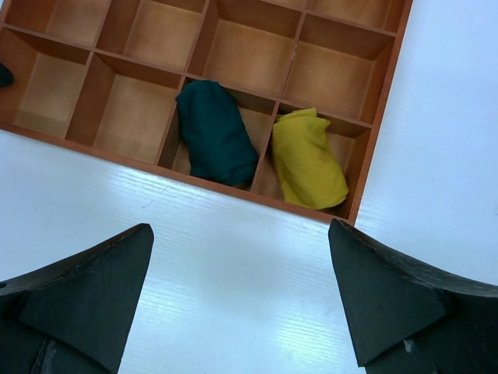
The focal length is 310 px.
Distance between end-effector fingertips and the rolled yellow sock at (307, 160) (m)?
approx. 0.12 metres

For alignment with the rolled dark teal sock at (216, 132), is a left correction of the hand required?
yes

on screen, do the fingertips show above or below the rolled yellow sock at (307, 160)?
below

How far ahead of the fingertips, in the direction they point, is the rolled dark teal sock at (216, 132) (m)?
approx. 0.12 metres

